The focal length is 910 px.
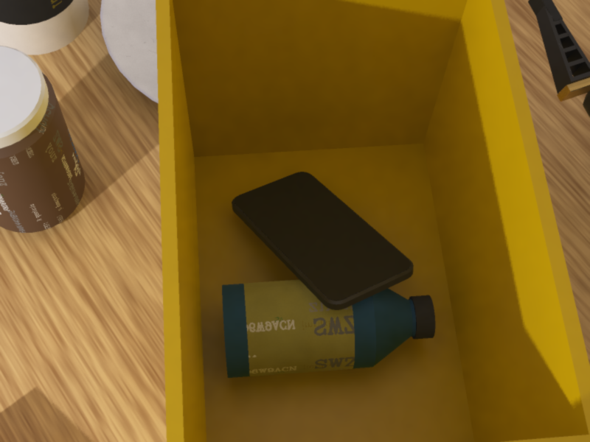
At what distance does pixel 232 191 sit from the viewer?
2.333 ft

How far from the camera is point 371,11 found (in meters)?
0.578

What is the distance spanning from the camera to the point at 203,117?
2.207ft

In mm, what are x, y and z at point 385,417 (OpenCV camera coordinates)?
(63, 137, 637)

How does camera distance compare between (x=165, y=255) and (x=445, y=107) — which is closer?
(x=165, y=255)

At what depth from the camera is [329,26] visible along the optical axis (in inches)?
23.16

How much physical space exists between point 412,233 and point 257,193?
0.405 feet

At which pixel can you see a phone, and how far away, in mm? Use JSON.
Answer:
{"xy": [322, 240], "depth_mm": 642}

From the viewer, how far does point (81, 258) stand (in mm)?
686

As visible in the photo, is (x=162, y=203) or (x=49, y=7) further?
(x=49, y=7)

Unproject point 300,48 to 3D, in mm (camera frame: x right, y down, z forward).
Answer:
(4, -115, 608)

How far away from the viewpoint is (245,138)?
0.704m

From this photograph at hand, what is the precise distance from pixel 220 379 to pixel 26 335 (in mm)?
145

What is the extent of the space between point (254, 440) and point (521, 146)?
0.918 feet

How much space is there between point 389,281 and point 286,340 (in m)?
0.079

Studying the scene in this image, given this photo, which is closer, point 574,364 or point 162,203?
point 574,364

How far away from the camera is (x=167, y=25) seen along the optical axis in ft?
1.677

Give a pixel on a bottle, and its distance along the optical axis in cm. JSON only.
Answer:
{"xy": [315, 330], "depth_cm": 60.0}

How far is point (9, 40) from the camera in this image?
0.752 m
